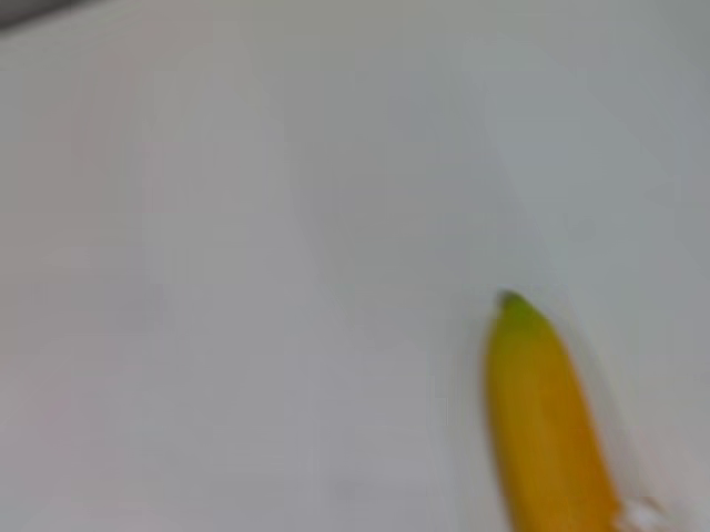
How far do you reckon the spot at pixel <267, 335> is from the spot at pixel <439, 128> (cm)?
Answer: 13.9 cm
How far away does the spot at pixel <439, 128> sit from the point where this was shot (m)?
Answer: 0.350 m
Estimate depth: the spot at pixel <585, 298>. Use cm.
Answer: 30.0 cm
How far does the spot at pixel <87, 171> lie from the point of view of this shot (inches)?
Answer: 15.2 in
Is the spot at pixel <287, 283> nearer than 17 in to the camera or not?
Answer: Yes
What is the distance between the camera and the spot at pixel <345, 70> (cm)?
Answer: 38.0 cm
